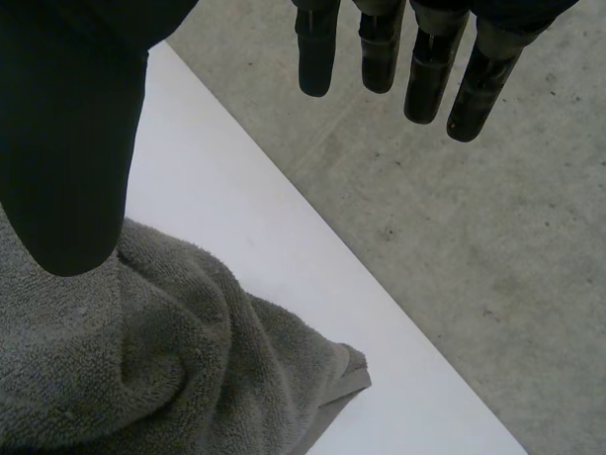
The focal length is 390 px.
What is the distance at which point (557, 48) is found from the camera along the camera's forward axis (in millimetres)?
543

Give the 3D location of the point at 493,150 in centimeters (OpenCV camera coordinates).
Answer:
(29.3, -11.8, 59.5)

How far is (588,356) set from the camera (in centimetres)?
57.5

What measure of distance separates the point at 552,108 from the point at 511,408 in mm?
474

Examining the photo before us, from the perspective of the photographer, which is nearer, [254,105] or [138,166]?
[138,166]

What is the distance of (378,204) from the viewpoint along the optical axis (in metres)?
0.686

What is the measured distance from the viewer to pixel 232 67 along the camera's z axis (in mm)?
778

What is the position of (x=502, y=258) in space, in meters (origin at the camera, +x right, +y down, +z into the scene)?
(0.313, 0.049, 0.609)

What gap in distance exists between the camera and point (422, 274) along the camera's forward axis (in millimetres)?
668

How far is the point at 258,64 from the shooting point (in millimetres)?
751

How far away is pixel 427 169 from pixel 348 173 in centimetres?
13.7

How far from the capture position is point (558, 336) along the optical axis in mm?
590

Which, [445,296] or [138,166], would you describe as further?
[445,296]

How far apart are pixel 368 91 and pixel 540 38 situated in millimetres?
258

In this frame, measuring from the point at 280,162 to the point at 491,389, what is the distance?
0.545 m

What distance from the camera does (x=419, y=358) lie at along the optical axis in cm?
60.2
